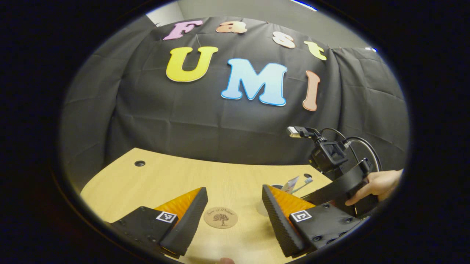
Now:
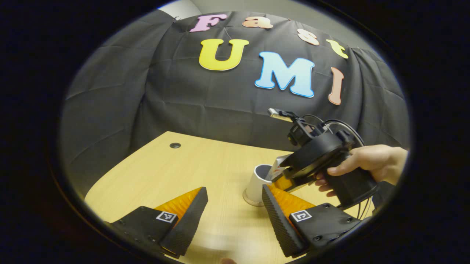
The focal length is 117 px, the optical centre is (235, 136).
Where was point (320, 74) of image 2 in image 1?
[293, 79]
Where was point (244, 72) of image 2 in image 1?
[211, 82]
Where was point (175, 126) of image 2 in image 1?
[142, 142]
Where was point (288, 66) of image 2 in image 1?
[257, 73]
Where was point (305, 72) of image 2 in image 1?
[276, 78]
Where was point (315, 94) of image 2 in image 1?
[287, 101]
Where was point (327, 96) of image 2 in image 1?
[301, 103]
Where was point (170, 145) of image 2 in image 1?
[135, 163]
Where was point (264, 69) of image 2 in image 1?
[232, 78]
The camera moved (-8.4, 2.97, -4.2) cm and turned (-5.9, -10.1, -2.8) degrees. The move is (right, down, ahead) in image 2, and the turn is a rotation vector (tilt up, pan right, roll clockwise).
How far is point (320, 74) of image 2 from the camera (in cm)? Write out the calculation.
In image 1: (293, 79)
Lens distortion: too large to triangulate
Depth by eye ≈ 57.4 cm
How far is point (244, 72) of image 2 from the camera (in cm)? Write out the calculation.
In image 1: (211, 82)
Lens distortion: too large to triangulate
Depth by eye ≈ 68.9 cm
